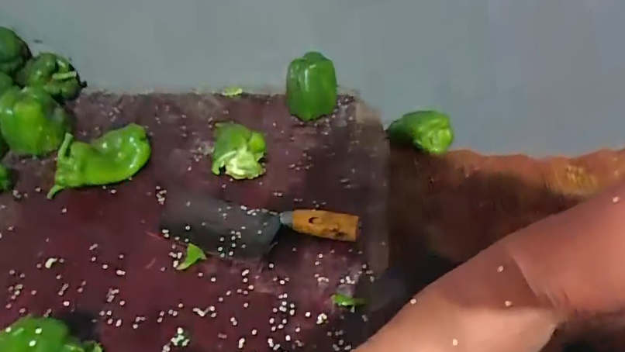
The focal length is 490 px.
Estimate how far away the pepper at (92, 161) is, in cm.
69.2
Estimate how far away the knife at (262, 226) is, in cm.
60.2
